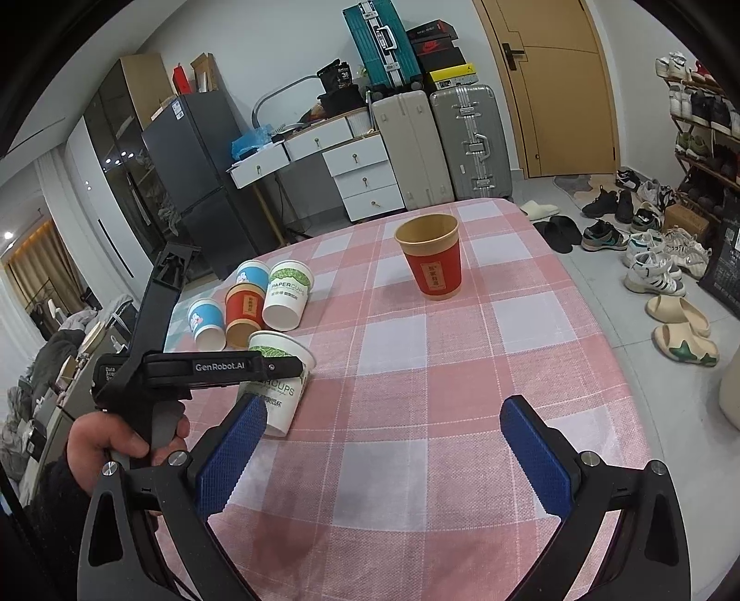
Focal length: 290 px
What's the depth to the point at [310, 156]? It's 1.46 m away.
What's the depth to the point at [514, 232]? It's 0.40 m away.
What's the depth to the point at [263, 219]? It's 1.92 m away.
What's the depth to the point at [547, 207]? It's 1.30 m away.
